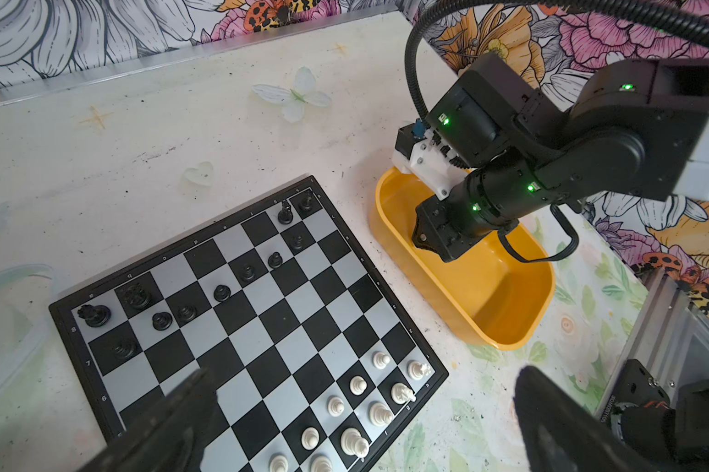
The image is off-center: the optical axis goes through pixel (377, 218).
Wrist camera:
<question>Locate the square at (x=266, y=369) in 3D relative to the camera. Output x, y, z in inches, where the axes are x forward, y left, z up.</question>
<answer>(12.0, 3.9, -5.7)</answer>
